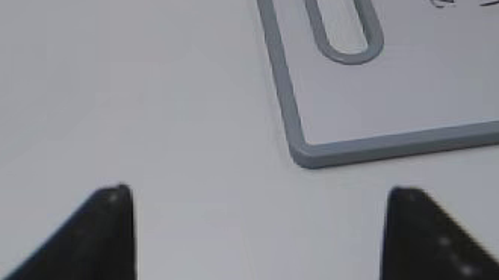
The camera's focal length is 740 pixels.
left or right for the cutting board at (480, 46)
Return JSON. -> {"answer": "right"}
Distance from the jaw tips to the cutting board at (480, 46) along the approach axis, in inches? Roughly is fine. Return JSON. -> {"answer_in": 12}
